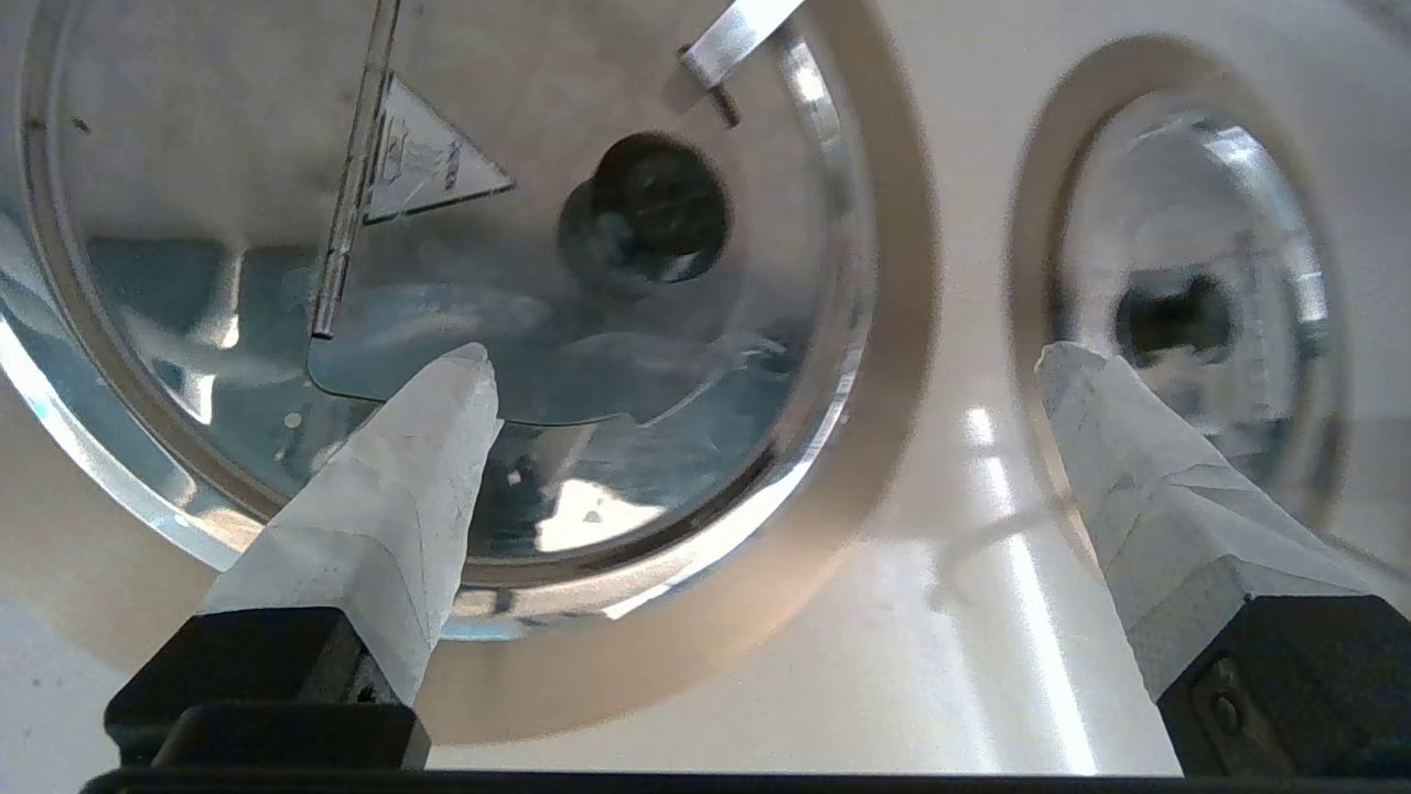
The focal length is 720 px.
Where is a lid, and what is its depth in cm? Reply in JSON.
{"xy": [604, 227], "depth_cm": 22.2}
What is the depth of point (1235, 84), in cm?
40.8
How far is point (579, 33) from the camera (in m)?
0.23
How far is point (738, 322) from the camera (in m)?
0.25
